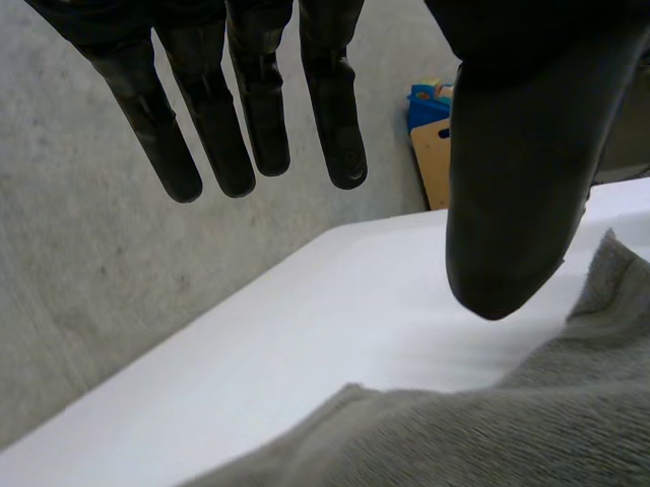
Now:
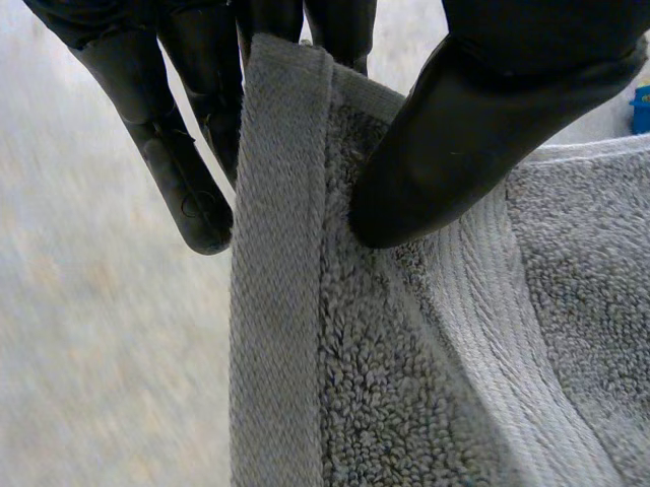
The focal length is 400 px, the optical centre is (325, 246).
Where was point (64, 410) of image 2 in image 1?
out of view
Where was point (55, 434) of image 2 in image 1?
out of view
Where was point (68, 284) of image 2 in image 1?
out of view
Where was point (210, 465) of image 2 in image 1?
out of view
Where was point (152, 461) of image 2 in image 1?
out of view
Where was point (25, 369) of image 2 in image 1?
out of view
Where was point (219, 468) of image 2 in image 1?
out of view
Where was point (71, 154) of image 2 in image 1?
out of view
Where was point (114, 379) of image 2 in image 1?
out of view
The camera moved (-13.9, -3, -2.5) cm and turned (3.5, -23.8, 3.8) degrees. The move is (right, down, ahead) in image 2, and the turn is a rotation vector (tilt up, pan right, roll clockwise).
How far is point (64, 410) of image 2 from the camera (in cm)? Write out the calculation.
In image 1: out of view, so can't triangulate
Estimated depth ~ 49.8 cm
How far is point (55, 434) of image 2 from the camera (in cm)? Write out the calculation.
In image 1: out of view, so can't triangulate
Estimated depth ~ 49.0 cm
